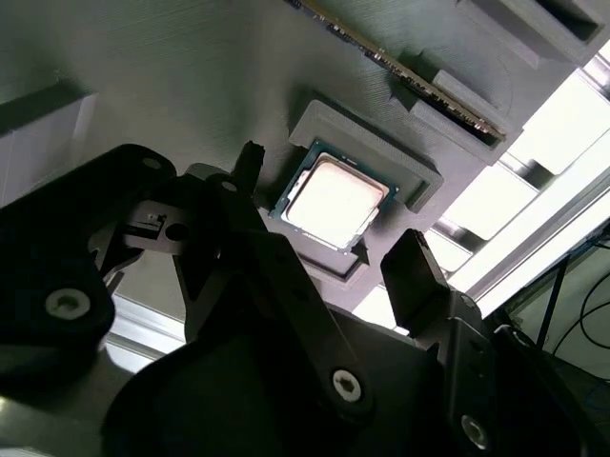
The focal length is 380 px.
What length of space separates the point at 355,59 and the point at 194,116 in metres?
0.062

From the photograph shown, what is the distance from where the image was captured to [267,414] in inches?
2.40

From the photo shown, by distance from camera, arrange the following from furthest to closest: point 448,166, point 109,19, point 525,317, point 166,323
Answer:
point 525,317
point 166,323
point 448,166
point 109,19

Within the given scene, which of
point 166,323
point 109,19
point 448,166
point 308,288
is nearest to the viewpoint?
point 308,288

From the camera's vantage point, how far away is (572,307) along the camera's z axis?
3.786ft

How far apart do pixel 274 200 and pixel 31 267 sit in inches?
3.98

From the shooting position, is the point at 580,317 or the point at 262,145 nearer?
the point at 262,145

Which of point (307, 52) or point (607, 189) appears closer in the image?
point (307, 52)

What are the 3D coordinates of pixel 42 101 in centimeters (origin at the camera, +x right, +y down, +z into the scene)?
(-8.5, -4.0, 12.0)

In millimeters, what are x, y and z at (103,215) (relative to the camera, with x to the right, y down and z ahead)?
(-43, -2, 79)

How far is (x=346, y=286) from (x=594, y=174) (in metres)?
0.115

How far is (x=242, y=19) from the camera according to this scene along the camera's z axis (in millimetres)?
123

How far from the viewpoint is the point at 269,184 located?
0.506ft

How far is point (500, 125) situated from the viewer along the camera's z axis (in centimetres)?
11.6

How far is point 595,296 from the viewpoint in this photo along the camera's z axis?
3.698 feet

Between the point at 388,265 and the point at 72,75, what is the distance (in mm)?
136

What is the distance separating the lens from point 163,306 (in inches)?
7.60

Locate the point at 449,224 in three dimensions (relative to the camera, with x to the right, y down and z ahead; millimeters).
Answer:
(67, -1, 173)

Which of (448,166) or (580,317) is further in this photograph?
(580,317)

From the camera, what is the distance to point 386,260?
15.4 centimetres

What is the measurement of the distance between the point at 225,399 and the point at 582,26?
0.429ft

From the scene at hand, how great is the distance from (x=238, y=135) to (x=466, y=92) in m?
0.080

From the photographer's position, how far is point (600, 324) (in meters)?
1.192
